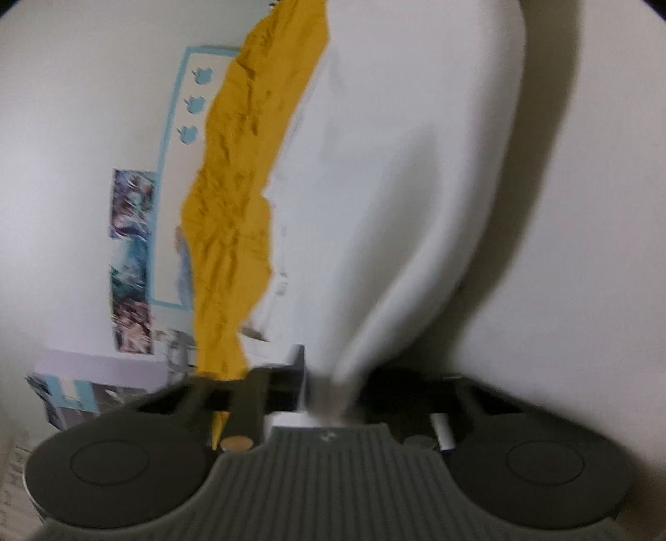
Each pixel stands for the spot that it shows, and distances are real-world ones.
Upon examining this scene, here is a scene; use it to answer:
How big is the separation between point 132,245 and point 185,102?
0.853m

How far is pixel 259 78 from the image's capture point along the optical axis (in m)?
0.793

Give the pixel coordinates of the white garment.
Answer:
(396, 187)

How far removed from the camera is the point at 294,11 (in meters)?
0.481

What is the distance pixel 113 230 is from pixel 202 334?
999mm

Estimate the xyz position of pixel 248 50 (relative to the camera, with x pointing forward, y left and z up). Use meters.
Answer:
(0.899, 0.296, 0.841)

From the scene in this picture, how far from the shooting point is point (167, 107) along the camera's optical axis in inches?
50.55

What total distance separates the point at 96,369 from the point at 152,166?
1.385 m

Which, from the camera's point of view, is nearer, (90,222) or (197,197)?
(197,197)

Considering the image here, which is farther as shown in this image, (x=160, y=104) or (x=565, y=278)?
(x=160, y=104)

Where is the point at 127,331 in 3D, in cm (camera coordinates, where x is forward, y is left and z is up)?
(175.0, 134.2, -35.4)

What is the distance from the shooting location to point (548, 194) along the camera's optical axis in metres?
0.057

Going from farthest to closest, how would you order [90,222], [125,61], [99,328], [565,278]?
[99,328], [90,222], [125,61], [565,278]

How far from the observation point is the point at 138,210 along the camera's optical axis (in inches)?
58.07

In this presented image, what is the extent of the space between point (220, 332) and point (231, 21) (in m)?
1.544

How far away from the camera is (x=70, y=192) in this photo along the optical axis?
1.266m

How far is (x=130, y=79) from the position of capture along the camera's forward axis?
1.135 meters

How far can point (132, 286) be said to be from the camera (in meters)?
1.644
